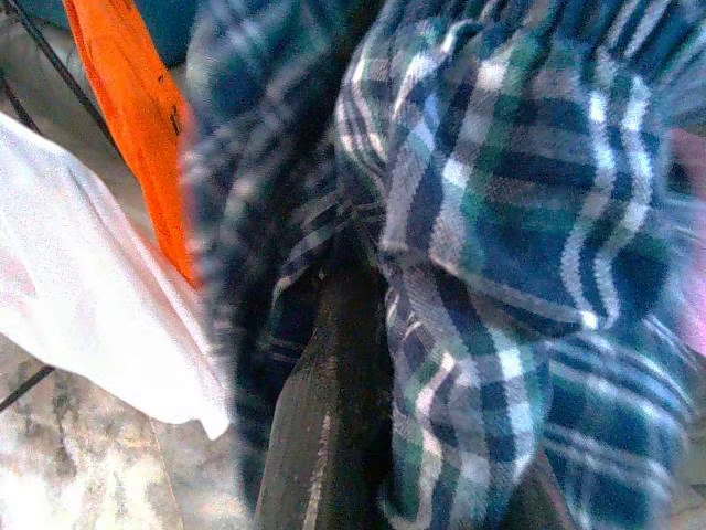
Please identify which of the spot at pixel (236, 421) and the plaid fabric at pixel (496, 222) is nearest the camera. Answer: plaid fabric at pixel (496, 222)
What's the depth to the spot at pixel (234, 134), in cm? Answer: 8.9
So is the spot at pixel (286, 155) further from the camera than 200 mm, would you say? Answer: Nope.
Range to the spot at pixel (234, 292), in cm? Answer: 9.5
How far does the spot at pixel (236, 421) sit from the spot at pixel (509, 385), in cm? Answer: 6.2
